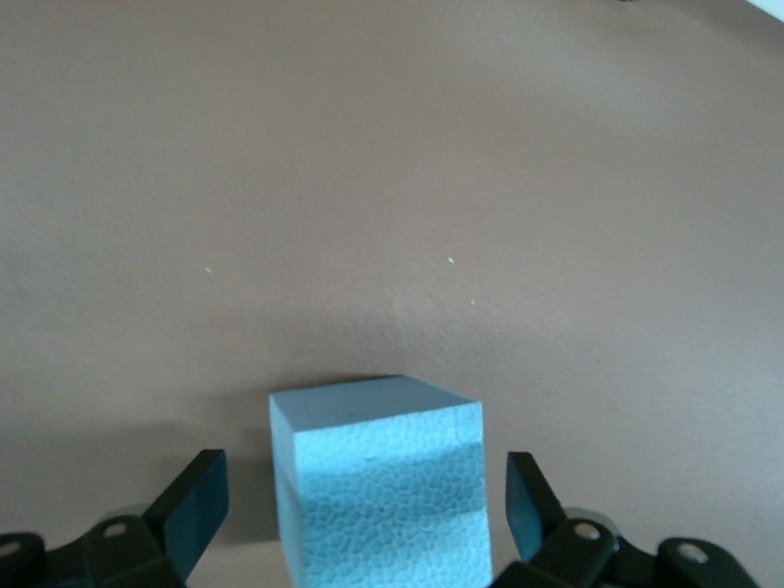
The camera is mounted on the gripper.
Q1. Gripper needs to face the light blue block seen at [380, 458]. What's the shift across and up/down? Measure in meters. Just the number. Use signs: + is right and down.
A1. (+0.006, -0.019)

